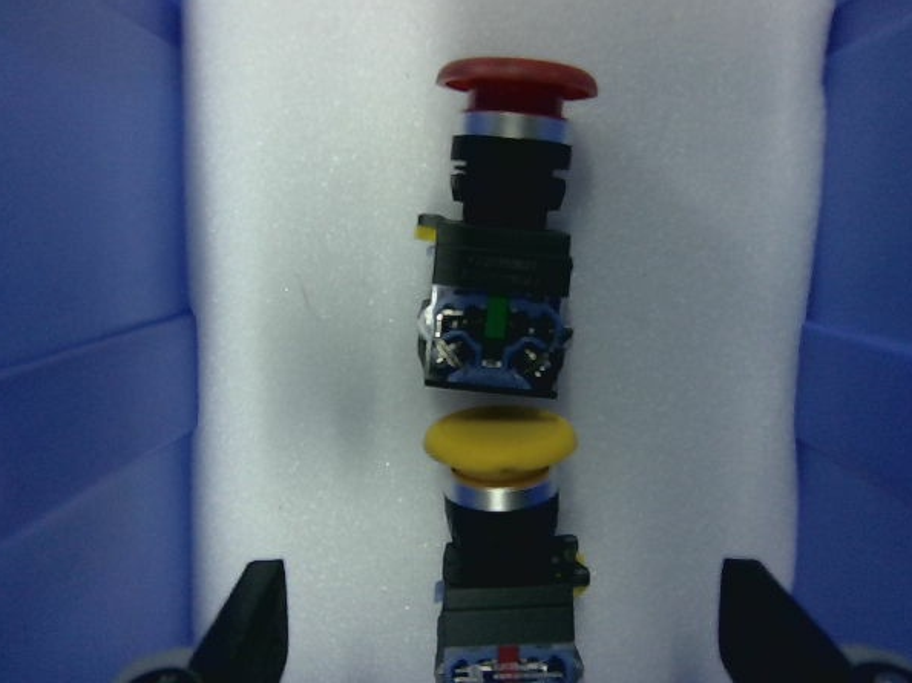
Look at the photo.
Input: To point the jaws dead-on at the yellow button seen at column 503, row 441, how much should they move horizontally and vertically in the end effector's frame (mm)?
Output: Left 0 millimetres / up 25 millimetres.
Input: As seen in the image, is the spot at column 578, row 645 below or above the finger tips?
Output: Below.
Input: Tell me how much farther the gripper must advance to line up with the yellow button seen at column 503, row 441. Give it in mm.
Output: 19 millimetres.
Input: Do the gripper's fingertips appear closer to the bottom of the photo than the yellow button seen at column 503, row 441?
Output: Yes.
